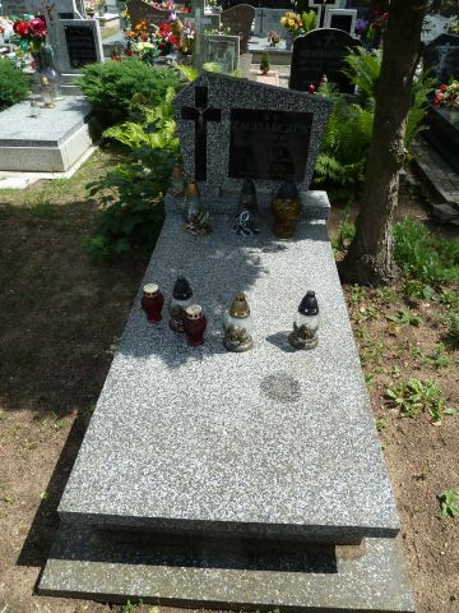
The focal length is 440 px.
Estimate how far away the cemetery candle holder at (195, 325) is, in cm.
164.4
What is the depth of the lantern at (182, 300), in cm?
169.5
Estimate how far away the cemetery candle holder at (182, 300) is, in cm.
169.5
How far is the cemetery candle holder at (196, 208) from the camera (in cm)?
234.1
